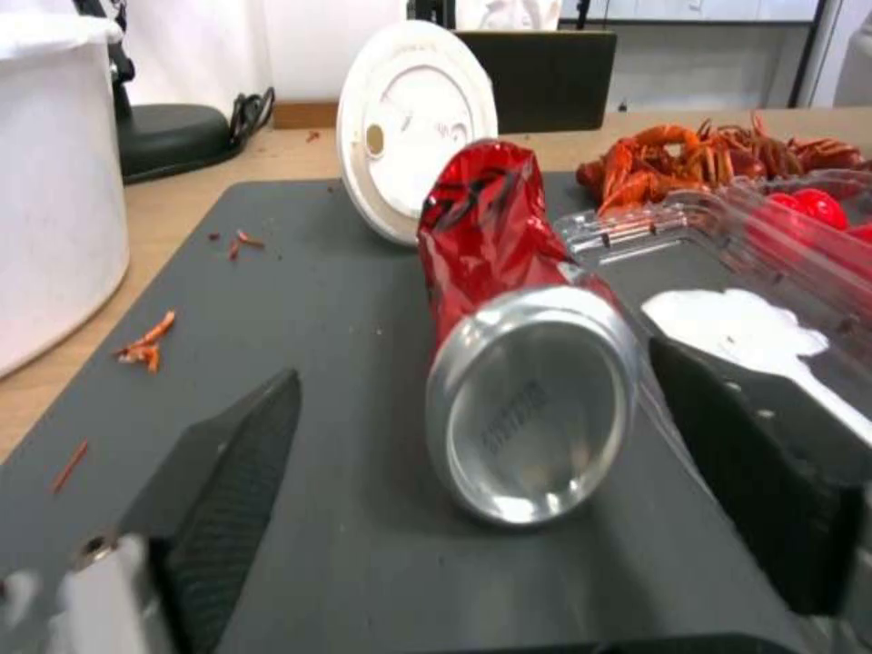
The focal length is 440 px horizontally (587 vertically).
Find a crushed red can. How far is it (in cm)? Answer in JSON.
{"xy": [534, 378], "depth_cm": 10.1}
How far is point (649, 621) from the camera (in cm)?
10.4
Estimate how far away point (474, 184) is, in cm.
18.9
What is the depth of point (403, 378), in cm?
17.3
